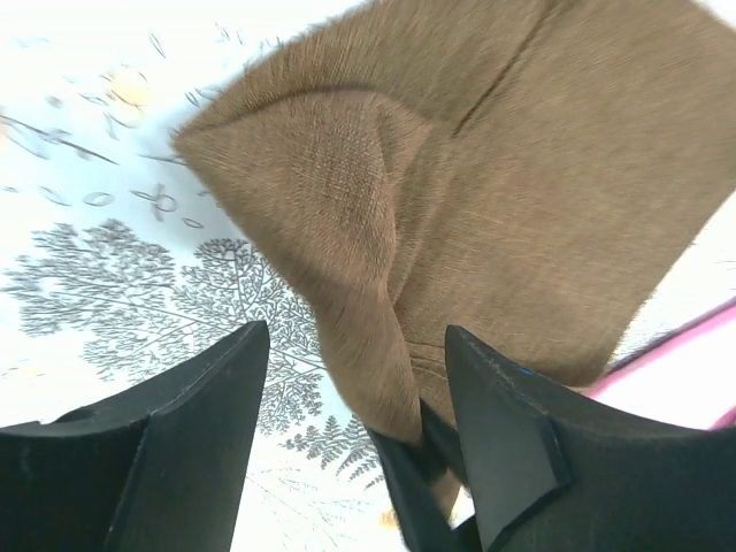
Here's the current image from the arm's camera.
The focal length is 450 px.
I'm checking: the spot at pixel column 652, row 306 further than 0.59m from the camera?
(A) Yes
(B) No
B
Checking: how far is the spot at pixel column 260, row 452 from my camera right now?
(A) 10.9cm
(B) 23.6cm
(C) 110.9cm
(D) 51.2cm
B
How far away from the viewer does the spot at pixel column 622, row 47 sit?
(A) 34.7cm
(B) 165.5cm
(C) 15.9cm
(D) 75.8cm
C
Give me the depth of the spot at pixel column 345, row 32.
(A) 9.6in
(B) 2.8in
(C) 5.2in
C
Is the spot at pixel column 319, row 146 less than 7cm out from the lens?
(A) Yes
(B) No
B
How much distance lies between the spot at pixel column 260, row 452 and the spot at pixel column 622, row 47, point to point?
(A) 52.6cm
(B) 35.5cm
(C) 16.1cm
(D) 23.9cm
D
